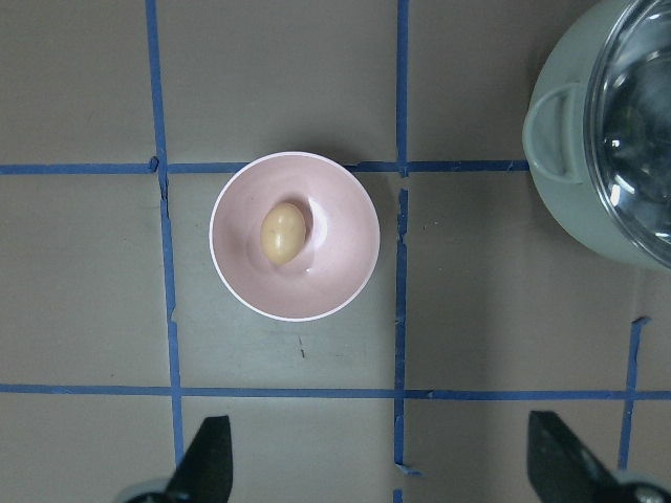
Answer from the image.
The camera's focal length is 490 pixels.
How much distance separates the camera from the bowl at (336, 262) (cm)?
Close to 47.0 centimetres.
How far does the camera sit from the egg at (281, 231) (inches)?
Somewhere near 17.5 inches.
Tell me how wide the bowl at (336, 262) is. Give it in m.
I'd put it at 0.147 metres.
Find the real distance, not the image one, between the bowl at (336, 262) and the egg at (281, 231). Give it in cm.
Best guess: 6.3 centimetres.
